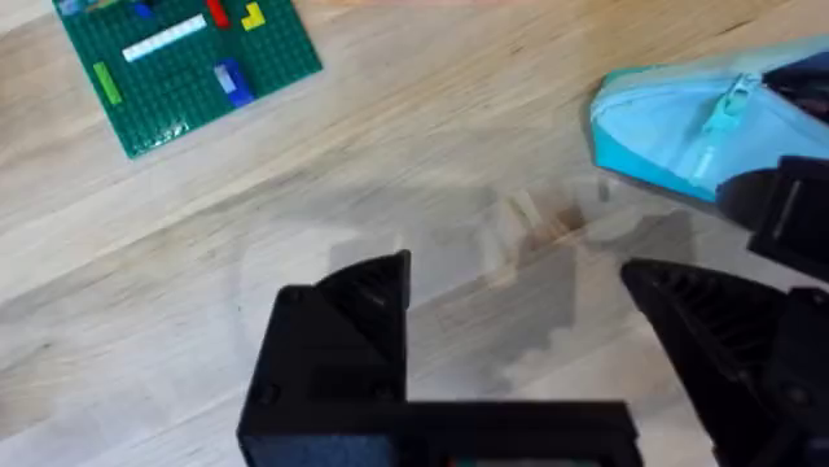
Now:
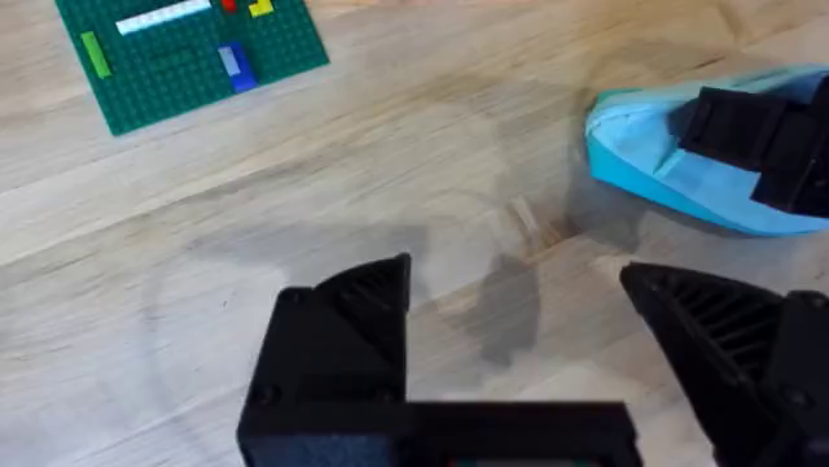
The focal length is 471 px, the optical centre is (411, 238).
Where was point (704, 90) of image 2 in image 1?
moved
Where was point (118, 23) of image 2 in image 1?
[124, 51]
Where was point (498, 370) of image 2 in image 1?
[500, 367]
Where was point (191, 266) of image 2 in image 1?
[207, 275]
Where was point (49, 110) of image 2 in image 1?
[73, 139]
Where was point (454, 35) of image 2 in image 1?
[448, 27]
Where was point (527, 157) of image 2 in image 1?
[529, 148]
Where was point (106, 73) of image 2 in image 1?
[118, 100]
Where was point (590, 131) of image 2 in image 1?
[594, 118]
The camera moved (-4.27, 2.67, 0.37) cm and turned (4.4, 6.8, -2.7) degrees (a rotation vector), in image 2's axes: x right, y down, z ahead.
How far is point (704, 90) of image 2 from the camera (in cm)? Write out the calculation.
In image 1: it moved, so can't triangulate
Depth ≈ 28.2 cm
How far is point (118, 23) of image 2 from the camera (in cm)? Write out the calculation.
In image 1: (124, 51)
Lens distortion: small
Without the rotation = (124, 51) rotated by (-4.4, -6.8, 2.7) degrees = (60, 63)
Parallax in x = 60 - 118 = -58 px
Pixels from centre = 60 - 411 = -351 px
Depth = (focal length · move right - pixels from centre · move ahead) / parallax = (471 · (-4.27) - (-351) · 0.37) / (-58) = (-2011.17 - (-129.87)) / (-58) = -1881.3 / (-58) = 32.4 cm
